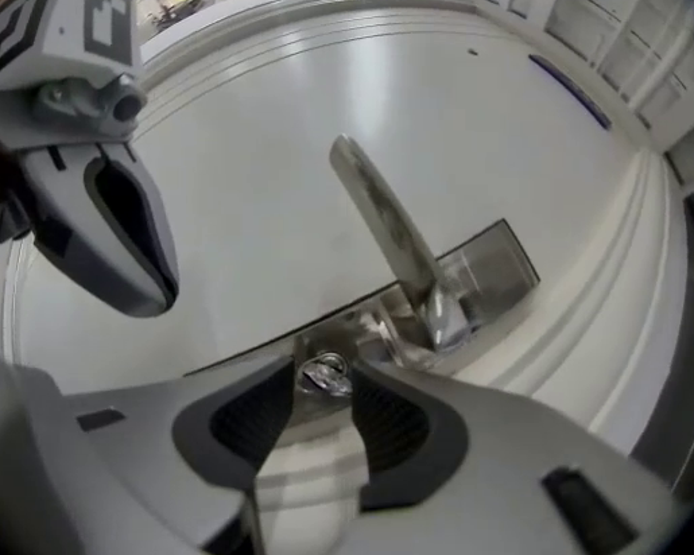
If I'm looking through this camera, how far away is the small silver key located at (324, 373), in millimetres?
137 mm.

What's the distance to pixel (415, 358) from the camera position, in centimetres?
13.6 cm.

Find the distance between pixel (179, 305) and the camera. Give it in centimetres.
15.9 cm.

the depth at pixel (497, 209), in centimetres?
16.8 cm.

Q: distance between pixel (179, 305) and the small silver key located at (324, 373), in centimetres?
15.1 cm.

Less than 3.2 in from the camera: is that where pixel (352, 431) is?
No.

